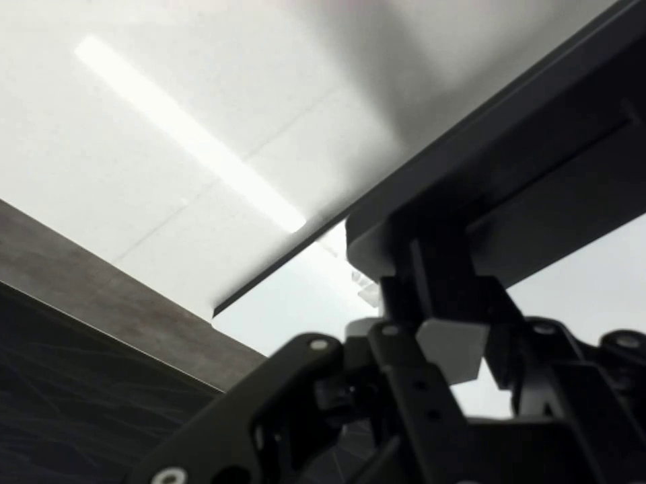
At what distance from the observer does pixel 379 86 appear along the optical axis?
0.507 feet

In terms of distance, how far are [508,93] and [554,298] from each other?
0.121m

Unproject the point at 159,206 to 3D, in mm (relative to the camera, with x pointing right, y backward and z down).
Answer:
(-59, -184, -13)

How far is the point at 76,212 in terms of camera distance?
186mm

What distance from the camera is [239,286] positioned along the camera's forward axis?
0.709 feet

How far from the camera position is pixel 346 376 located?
0.118 metres

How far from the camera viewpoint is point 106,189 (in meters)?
0.179

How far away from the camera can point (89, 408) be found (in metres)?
1.889

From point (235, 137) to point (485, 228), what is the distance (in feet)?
0.297

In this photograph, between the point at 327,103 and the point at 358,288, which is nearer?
the point at 327,103

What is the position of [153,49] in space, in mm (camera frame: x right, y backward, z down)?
(-48, -146, -55)

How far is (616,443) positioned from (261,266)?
0.496 feet

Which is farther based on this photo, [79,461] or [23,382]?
[79,461]

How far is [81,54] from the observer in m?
0.146

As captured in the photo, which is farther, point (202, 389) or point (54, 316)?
point (202, 389)

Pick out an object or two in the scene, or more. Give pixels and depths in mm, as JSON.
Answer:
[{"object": "board", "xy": [296, 303], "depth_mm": 221}]

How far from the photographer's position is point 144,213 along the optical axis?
7.34 inches
